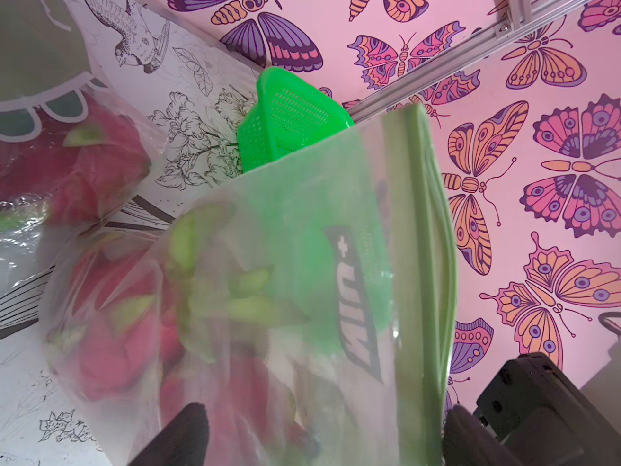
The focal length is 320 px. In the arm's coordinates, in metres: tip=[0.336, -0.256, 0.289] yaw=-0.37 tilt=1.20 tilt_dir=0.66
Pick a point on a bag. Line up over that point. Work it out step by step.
Bag: at (22, 151)
Going straight down, the gripper lands at: (40, 416)
Gap right in the image ≈ -0.077 m
Gap up in the image ≈ 0.138 m
Image right, in the arm's axes = (cos(yaw), sin(yaw)) = (cos(-0.37), sin(-0.37)) = (0.932, -0.362)
Image up, in the arm's axes = (-sin(yaw), cos(yaw)) = (0.362, 0.932)
Move = gap right × image right + gap up × image up = -0.077 × (0.932, -0.362) + 0.138 × (0.362, 0.932) = (-0.022, 0.156) m
Target = tip + move = (0.336, -0.256) + (-0.022, 0.156) = (0.314, -0.100) m
Length of the move = √((-0.022)² + 0.156²) = 0.158 m
Lined up before moving (within 0.02 m)? 0.158 ≥ 0.02, so no
